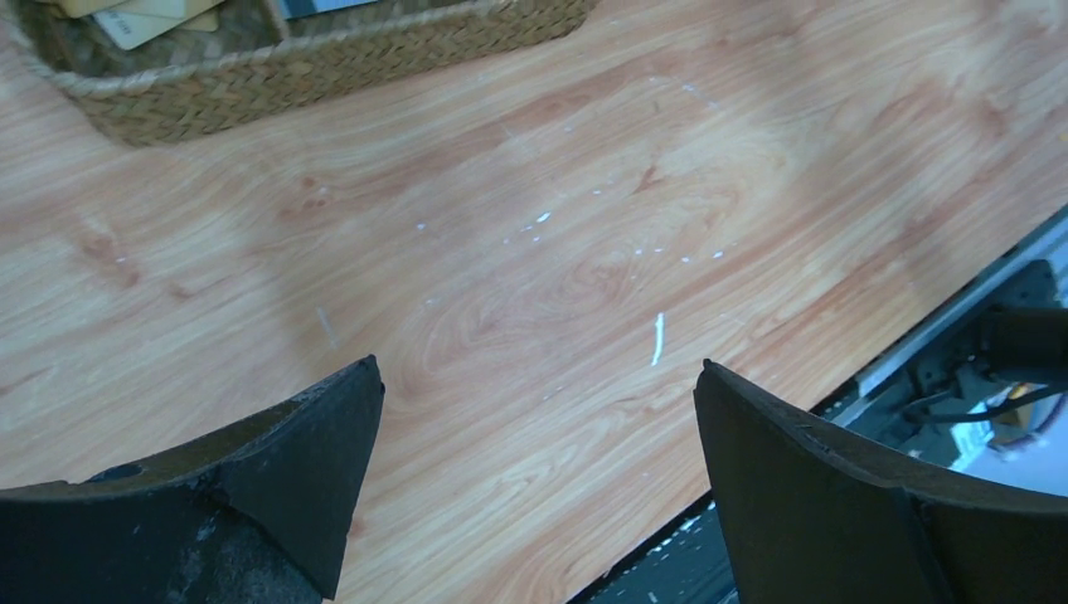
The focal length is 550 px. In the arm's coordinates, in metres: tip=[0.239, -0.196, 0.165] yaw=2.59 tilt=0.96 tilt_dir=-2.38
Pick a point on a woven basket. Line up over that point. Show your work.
Woven basket: pixel (171, 91)
Going straight down, the gripper lands at: (438, 344)
Offset right in the image: about -0.113 m
Offset up in the image: about 0.097 m
Image right, in the arm's axes = (cos(yaw), sin(yaw)) = (cos(2.59), sin(2.59)) = (-0.852, 0.524)
Image up, in the arm's axes = (-sin(yaw), cos(yaw)) = (-0.524, -0.852)
Move = offset right * image right + offset up * image up = -0.113 * (-0.852, 0.524) + 0.097 * (-0.524, -0.852) = (0.045, -0.142) m
Target = tip + move = (0.239, -0.196) + (0.045, -0.142) = (0.284, -0.338) m
Distance to move = sqrt(0.045^2 + (-0.142)^2) = 0.149 m
Lined up to begin with (within 0.02 m)? 0.149 >= 0.02, so no
